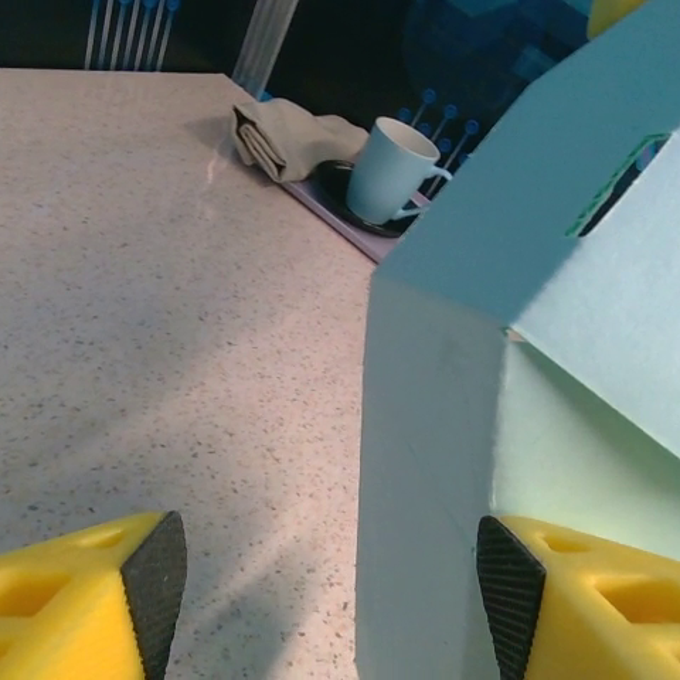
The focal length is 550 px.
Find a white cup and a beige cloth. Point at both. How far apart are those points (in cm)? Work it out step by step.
White cup: at (400, 156), depth ≈ 60.3 cm
Beige cloth: at (279, 138), depth ≈ 65.8 cm
Difference across the image ≈ 14.2 cm
Depth difference = 65.8 - 60.3 = 5.5 cm
Total distance = √(difference across the image² + depth difference²) = √(14.2² + 5.5²) = 15.2 cm
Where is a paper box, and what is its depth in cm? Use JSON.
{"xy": [560, 376], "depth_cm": 8.8}
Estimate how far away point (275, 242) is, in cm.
56.8
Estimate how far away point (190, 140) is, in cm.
64.2
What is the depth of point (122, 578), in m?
0.069
